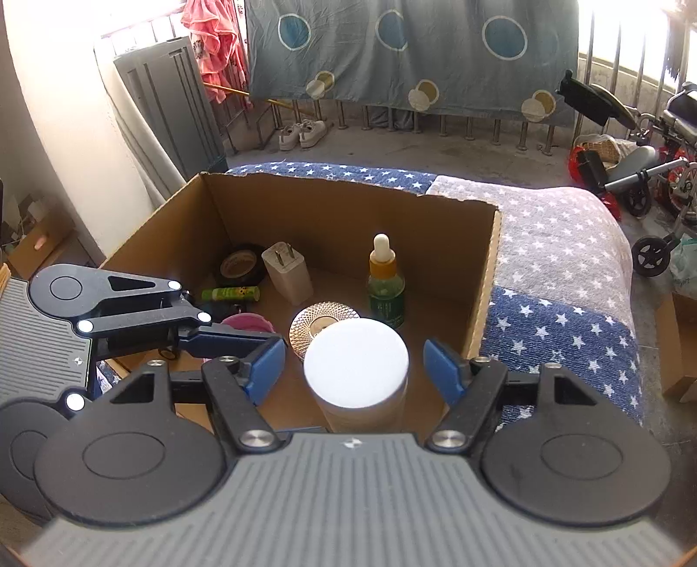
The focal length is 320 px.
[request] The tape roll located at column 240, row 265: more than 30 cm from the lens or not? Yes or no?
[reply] yes
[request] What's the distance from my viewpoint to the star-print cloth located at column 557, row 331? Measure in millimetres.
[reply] ~264 mm
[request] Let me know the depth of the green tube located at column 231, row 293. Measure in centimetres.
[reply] ~32.8 cm
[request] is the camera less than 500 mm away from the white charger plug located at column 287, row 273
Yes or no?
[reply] yes
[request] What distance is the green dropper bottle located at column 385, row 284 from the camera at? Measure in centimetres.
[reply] ~24.8 cm
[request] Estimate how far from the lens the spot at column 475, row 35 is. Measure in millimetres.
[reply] ~1152 mm
